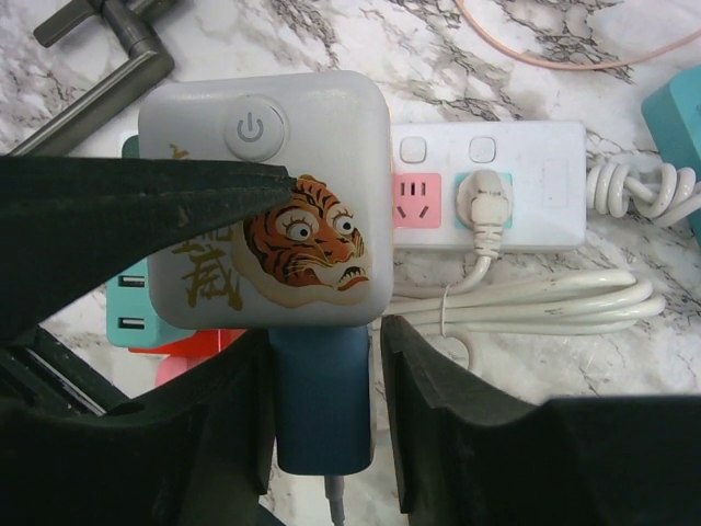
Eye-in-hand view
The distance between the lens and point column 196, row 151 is 0.095 m.
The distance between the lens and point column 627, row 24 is 0.288 m.
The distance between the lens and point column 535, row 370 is 0.276 m.
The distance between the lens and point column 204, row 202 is 0.059 m.
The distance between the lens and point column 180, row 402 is 0.073 m.
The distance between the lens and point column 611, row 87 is 0.286 m.
